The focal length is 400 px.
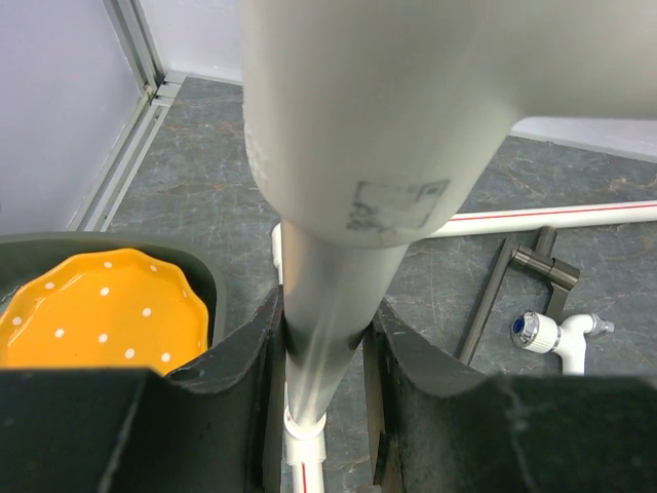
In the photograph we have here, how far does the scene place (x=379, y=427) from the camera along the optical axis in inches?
3.66

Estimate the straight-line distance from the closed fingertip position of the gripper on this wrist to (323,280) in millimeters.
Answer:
62

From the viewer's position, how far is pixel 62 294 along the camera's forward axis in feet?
1.205

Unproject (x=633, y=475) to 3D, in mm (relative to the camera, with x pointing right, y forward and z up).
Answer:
(22, 30, -17)

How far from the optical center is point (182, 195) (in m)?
0.468

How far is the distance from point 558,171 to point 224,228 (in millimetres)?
438

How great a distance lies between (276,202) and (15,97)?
1.505 feet

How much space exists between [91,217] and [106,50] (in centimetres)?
21.3

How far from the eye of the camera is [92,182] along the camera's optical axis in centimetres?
52.0

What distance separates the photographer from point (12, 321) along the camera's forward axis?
13.78 inches

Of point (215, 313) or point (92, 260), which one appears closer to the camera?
point (215, 313)

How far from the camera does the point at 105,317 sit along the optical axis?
0.361 metres

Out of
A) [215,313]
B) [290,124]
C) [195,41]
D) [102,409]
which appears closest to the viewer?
[102,409]

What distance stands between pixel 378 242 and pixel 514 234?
453 millimetres

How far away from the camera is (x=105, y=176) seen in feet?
1.695

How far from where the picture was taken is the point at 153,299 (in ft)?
1.203

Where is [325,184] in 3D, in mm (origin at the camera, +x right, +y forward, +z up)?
(-1, 60, 10)

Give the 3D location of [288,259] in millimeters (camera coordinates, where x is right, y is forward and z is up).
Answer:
(-10, 90, -2)

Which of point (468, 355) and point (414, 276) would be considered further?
point (414, 276)

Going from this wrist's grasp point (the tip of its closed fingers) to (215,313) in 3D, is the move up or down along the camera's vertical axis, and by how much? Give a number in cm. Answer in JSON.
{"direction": "down", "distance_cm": 3.7}

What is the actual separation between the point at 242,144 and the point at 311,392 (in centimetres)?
40.6

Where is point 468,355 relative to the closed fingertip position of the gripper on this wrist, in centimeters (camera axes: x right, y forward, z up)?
(13.0, 23.5, -8.4)

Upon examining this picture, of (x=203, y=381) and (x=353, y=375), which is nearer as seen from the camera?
(x=203, y=381)

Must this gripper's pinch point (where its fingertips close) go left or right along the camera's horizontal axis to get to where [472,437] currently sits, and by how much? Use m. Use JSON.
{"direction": "right", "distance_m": 0.016}

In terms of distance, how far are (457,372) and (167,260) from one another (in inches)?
13.69

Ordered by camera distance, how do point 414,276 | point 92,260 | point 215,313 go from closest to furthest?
1. point 215,313
2. point 92,260
3. point 414,276

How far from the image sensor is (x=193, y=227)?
17.67 inches
